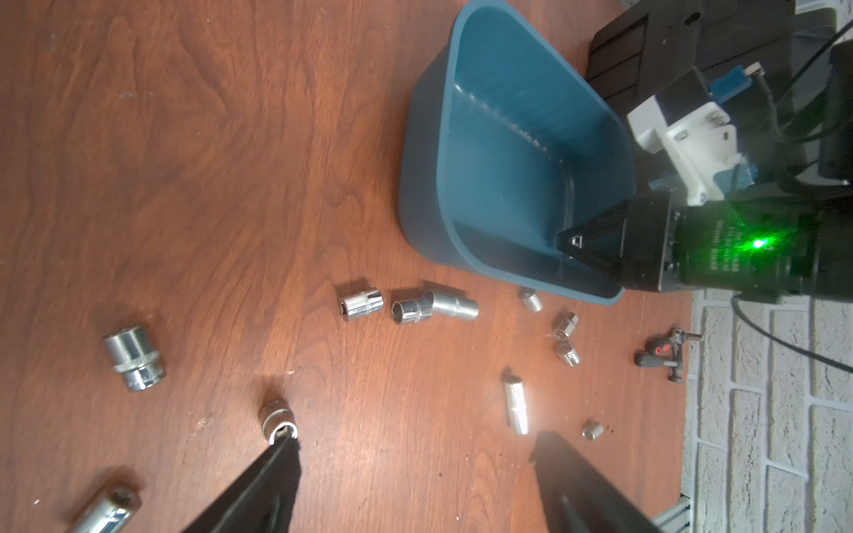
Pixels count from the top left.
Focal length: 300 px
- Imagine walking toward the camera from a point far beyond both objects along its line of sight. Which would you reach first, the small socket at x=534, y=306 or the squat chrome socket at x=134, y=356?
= the small socket
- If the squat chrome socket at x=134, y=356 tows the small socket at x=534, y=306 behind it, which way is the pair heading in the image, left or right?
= left
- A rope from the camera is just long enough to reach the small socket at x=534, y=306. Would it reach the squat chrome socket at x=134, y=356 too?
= yes
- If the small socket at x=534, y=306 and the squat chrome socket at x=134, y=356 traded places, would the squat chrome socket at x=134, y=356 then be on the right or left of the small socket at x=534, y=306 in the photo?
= right
